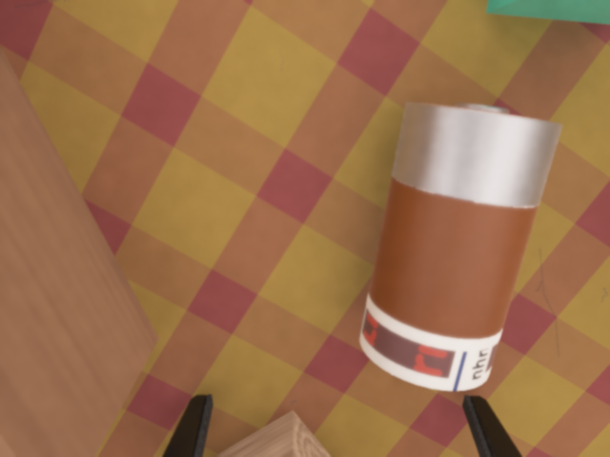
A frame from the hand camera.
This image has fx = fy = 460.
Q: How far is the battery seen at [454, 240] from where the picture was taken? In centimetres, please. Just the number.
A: 9.4
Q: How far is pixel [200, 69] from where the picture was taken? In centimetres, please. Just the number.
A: 11.3
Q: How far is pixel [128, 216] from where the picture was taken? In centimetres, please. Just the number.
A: 12.3
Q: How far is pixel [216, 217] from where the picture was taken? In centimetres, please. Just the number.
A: 12.4
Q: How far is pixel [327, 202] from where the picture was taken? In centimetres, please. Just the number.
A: 12.4
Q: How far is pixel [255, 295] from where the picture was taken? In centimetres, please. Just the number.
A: 13.1
